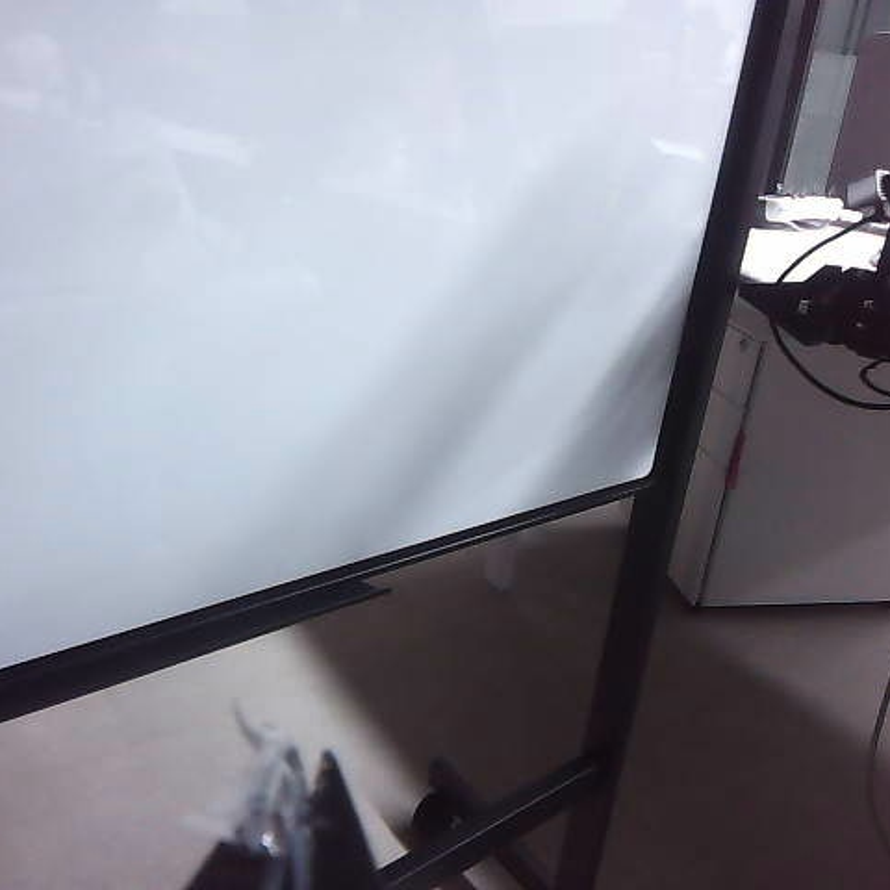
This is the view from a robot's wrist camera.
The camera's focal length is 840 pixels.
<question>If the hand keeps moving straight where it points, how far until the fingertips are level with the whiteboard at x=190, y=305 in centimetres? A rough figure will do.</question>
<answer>roughly 36 cm</answer>
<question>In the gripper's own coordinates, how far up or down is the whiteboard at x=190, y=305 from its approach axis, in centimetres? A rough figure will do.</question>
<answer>down by 7 cm</answer>
